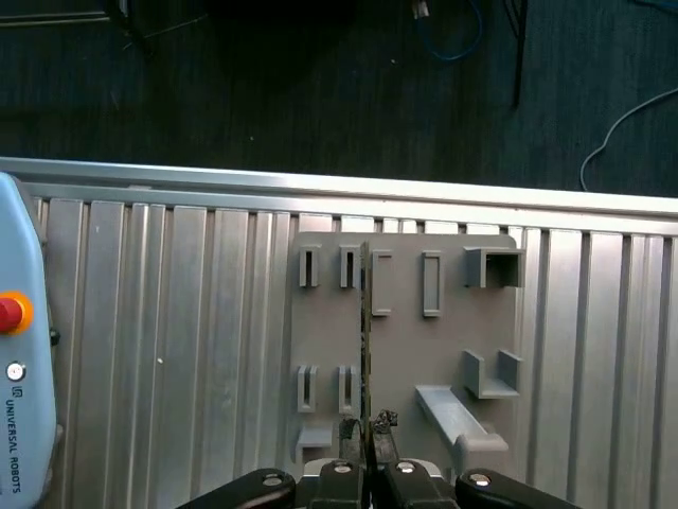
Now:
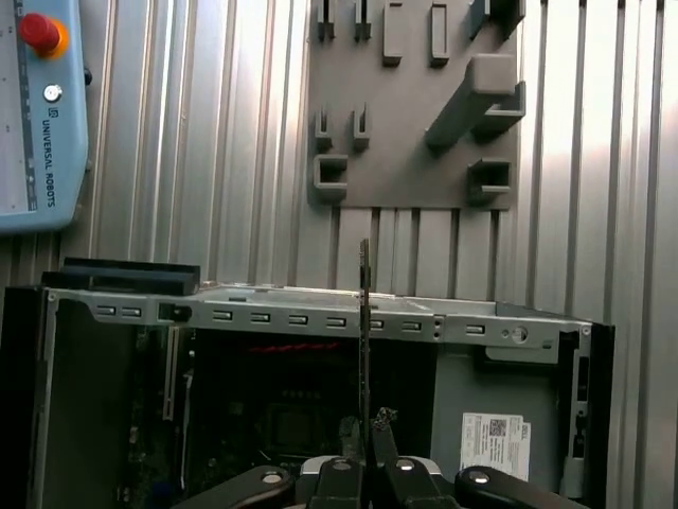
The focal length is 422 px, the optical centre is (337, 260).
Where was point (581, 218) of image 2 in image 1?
[579, 474]
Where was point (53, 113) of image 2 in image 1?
[17, 393]
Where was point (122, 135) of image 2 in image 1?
[94, 386]
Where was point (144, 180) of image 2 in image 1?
[119, 435]
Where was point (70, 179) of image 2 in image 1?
[37, 463]
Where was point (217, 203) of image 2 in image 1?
[196, 459]
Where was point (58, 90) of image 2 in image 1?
[22, 369]
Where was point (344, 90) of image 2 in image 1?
[330, 343]
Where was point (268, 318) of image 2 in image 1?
out of view
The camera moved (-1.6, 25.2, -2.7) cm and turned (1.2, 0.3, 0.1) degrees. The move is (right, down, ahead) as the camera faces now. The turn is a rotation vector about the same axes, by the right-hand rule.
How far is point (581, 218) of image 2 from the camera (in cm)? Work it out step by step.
In image 1: (579, 474)
Lens distortion: small
Corrected for the turn = (579, 474) rotated by (-1.2, -0.3, -0.1) degrees = (579, 484)
Disparity in y = 484 - 218 = 266 px
Pixels from centre = 484 - 260 = 224 px
Depth = (focal length × move down - pixels from centre × move ahead) / disparity = (422 × 25.2 - 224 × (-2.7)) / 266 = (10634.4 - (-604.8)) / 266 = 11239.2 / 266 = 42.3 cm
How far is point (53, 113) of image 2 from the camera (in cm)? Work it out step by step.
In image 1: (17, 393)
Lens distortion: small
Corrected for the turn = (17, 393) rotated by (-1.2, -0.3, -0.1) degrees = (12, 404)
Disparity in y = 404 - 113 = 291 px
Pixels from centre = 404 - 260 = 144 px
Depth = (focal length × move down - pixels from centre × move ahead) / disparity = (422 × 25.2 - 144 × (-2.7)) / 291 = (10634.4 - (-388.8)) / 291 = 11023.2 / 291 = 37.9 cm
